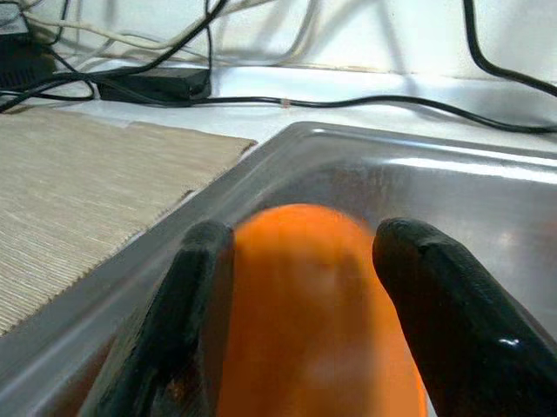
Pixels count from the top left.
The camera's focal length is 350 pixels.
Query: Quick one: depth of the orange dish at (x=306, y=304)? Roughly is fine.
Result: approx. 4 in
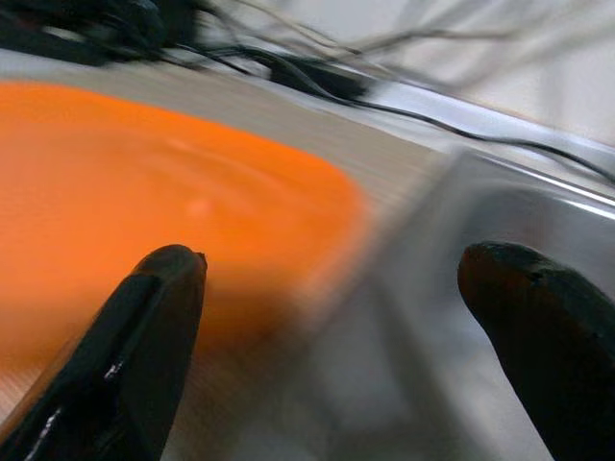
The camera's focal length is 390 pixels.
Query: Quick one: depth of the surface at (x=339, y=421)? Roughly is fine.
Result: approx. 4 in
